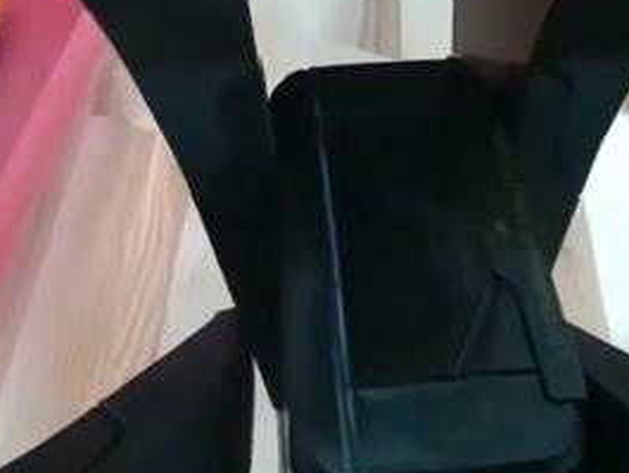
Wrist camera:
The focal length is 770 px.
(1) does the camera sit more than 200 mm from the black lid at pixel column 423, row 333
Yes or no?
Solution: No
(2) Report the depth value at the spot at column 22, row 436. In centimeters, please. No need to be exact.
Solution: Looks like 23 cm.
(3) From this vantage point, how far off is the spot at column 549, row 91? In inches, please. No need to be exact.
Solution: 4 in from the camera.
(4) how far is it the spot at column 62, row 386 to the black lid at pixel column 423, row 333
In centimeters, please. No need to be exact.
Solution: About 19 cm.
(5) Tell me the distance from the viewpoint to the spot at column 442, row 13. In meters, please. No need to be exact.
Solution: 0.41 m from the camera.
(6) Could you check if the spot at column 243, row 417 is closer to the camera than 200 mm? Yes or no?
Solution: Yes
